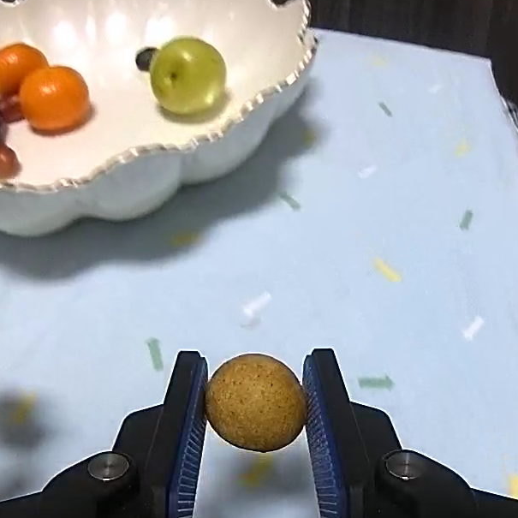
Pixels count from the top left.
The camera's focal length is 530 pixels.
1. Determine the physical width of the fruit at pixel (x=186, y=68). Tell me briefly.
Probably around 47 mm.
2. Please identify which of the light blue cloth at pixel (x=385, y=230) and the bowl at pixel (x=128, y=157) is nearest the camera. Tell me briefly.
The bowl is nearer the lens.
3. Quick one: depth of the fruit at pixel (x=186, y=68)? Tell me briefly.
About 299 mm from the camera.
